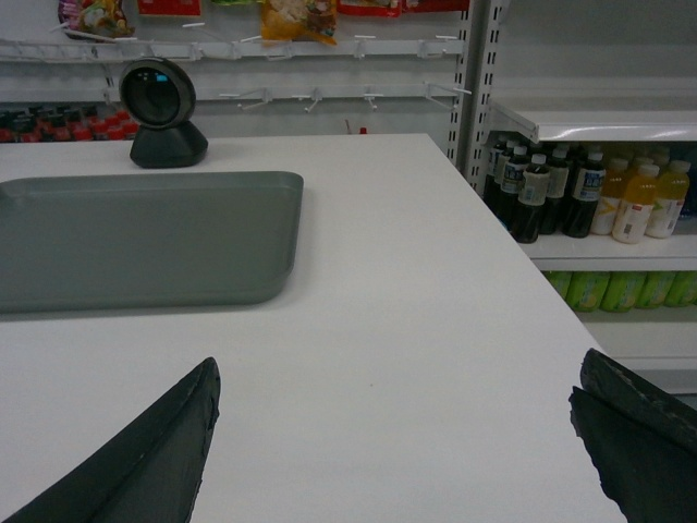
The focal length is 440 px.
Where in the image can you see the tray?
(142, 234)

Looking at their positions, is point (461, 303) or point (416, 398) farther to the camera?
point (461, 303)

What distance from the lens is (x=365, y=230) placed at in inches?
17.12

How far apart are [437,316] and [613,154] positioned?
103.3 centimetres

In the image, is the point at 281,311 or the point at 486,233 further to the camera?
the point at 486,233

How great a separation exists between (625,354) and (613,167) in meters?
0.479

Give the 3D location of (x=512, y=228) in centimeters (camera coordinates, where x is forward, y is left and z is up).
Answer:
(109.7, -39.3, 10.5)

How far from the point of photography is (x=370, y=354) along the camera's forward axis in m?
0.278

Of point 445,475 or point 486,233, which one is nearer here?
point 445,475

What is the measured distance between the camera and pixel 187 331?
29.8 centimetres

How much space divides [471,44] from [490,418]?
1.129m

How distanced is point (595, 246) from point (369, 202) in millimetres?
802

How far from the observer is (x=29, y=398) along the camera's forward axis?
0.248 meters

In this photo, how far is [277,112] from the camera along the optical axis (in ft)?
3.863

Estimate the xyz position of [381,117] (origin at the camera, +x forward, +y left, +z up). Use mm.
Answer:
(1193, -69, 419)

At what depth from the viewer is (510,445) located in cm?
21.9

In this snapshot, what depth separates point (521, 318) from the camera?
12.19 inches

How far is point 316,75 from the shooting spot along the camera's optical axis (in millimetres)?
1126
